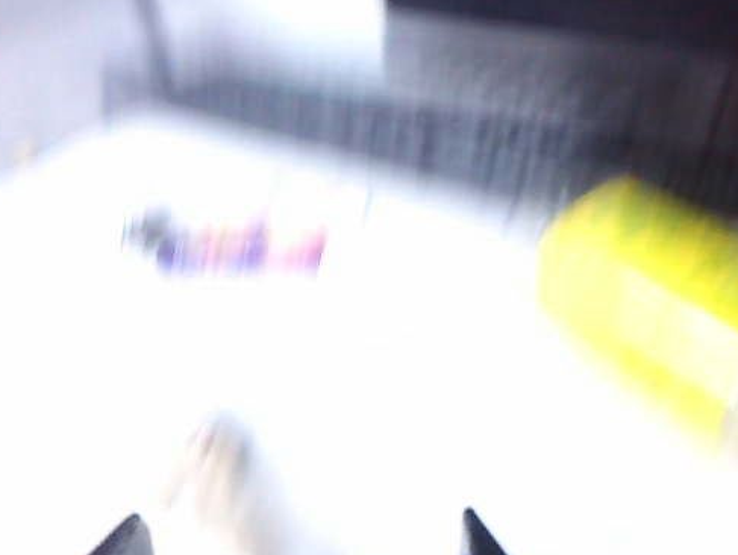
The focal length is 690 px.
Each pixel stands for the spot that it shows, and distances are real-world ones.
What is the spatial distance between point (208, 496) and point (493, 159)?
0.239 m

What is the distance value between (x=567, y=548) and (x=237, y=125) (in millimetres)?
383

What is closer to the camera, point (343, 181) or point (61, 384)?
point (61, 384)

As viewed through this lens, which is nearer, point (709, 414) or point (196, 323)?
point (709, 414)

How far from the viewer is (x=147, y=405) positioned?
31.9 cm

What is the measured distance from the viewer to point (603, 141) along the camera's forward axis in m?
0.391

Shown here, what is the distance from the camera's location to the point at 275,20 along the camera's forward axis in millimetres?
595

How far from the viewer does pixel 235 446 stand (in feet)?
0.949

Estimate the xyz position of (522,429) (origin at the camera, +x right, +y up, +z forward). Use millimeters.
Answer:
(60, -59, 270)

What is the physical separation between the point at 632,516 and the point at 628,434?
0.113 ft

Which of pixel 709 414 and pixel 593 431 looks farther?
pixel 593 431

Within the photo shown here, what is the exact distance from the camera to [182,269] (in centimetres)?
39.7

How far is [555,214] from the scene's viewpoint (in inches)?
13.34

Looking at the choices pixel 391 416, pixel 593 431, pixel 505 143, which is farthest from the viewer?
pixel 505 143

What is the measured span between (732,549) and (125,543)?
0.202 metres

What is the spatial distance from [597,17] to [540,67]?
0.040m

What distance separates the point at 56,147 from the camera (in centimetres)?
60.1

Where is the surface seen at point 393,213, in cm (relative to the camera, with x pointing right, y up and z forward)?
(1.5, 3.9, 41.3)

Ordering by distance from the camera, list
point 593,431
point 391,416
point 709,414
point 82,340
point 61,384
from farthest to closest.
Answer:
1. point 82,340
2. point 61,384
3. point 391,416
4. point 593,431
5. point 709,414

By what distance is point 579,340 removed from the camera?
24.6cm

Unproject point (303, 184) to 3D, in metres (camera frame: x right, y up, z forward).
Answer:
(-0.043, 0.062, 0.454)

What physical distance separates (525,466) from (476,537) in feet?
0.577

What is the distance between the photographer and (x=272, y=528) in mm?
256
